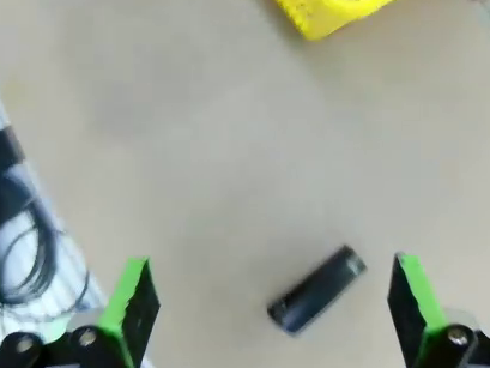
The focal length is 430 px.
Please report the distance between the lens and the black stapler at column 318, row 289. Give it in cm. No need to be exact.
43 cm
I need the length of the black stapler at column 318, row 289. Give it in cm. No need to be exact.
11 cm
